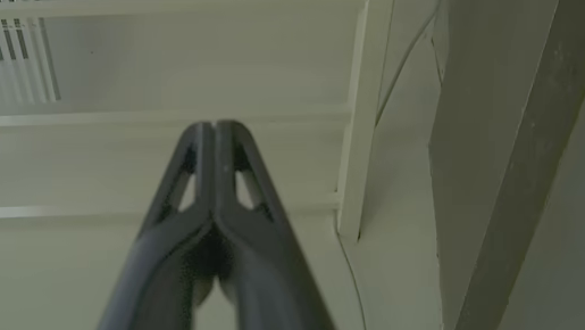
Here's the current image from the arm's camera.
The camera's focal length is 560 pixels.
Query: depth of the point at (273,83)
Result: 106.1 cm or so.
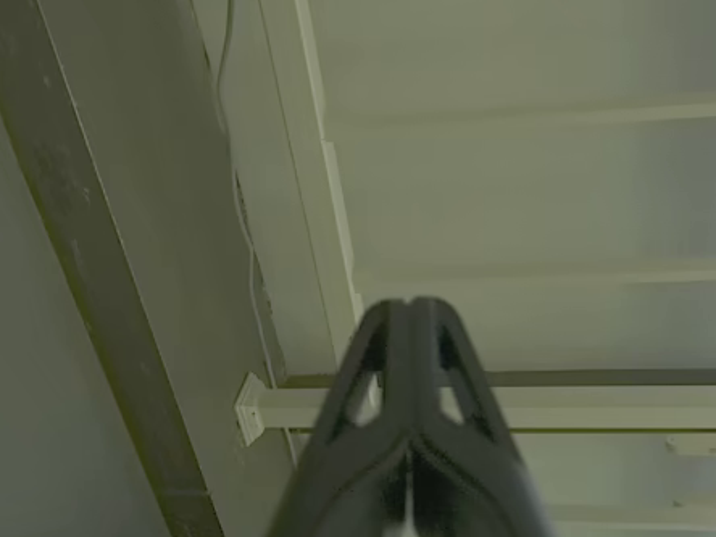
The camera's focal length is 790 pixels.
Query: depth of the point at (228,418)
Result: 99.2 cm or so.
